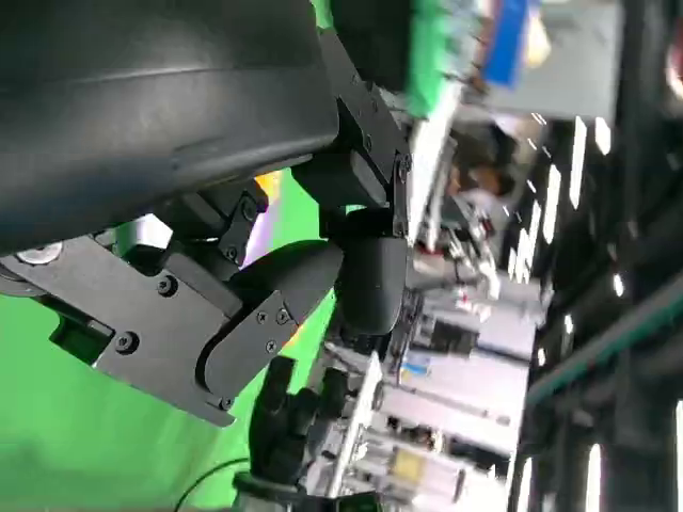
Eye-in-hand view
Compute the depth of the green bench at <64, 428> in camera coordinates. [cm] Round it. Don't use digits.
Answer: twenty-nine centimetres
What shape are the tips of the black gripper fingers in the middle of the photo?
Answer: They are rounded, with smooth curved ends.
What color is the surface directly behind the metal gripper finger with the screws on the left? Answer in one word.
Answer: Green
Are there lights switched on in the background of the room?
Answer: Yes, several bright lights are glowing in the dark ceiling area.
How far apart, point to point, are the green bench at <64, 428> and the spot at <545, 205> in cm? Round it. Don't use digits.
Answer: five hundred ninety centimetres
